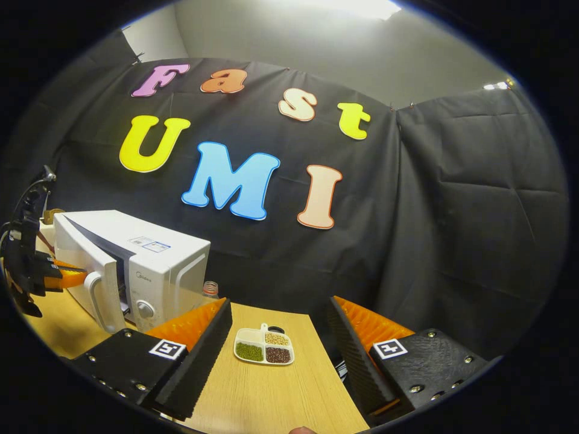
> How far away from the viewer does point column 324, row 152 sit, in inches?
32.3
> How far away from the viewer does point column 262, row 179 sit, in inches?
29.7
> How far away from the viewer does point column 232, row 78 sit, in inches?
29.2
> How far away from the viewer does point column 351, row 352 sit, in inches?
3.1
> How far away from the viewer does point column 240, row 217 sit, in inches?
28.9
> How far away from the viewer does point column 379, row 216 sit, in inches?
33.5
